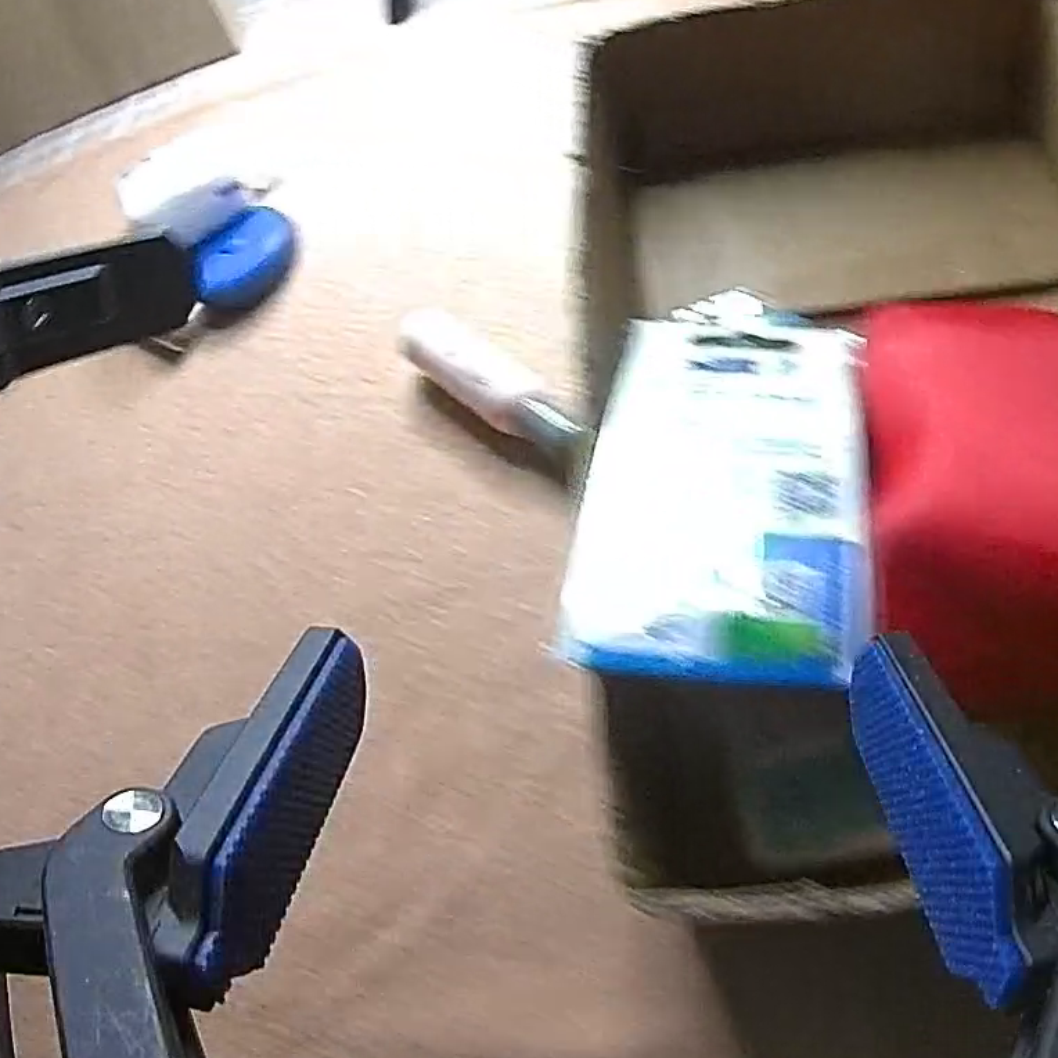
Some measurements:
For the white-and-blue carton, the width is 2.4 inches.
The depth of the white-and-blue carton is 6.8 inches.
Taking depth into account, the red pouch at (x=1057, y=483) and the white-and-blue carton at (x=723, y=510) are 2.9 inches apart.
